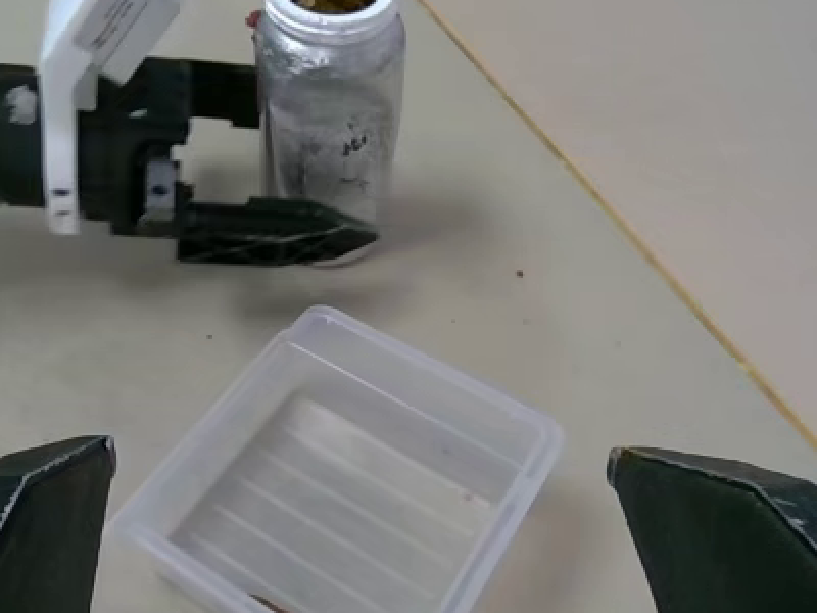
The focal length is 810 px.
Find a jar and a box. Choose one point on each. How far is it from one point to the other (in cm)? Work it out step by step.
Jar: at (333, 74), depth ≈ 29.2 cm
Box: at (342, 497), depth ≈ 28.2 cm
Offset across the image ≈ 15.1 cm
Depth offset = 29.2 − 28.2 = 1.0 cm
Distance = √(offset across the image² + depth offset²) = √(15.1² + 1.0²) = 15.1 cm
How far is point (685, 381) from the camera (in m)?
0.316
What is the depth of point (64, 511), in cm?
8.4
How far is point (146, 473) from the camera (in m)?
0.288
